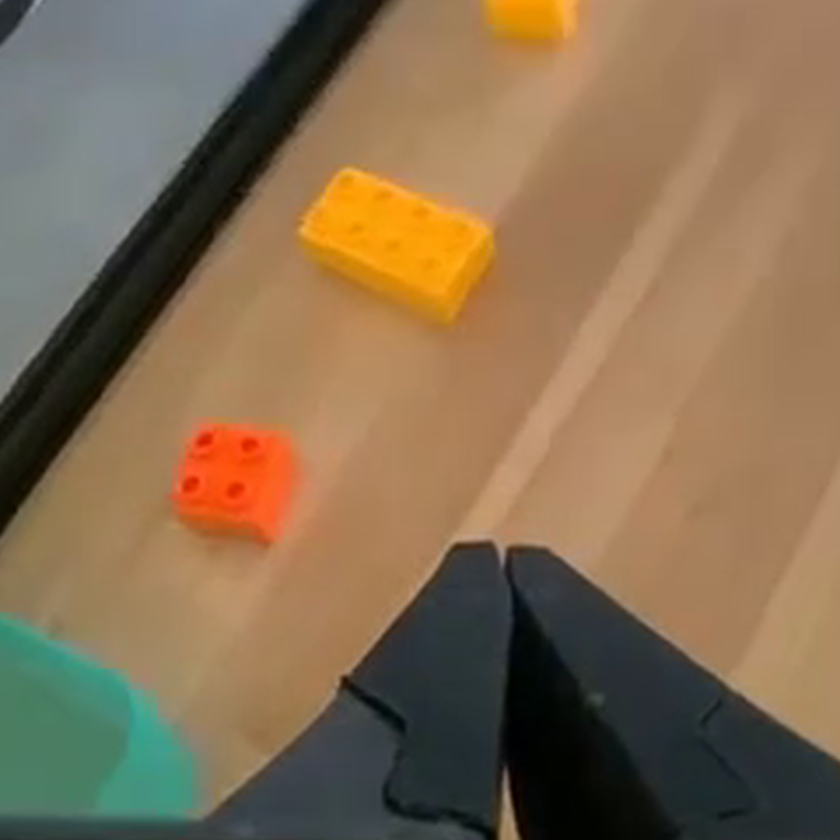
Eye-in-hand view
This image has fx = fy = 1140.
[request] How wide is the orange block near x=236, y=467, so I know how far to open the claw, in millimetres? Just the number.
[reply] 38
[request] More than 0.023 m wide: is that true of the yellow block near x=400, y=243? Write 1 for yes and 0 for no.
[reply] 1
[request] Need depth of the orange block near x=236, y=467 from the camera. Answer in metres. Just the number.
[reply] 0.376
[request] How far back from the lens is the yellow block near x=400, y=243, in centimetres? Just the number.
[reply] 40.2
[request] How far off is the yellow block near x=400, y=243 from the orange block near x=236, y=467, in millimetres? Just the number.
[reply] 99
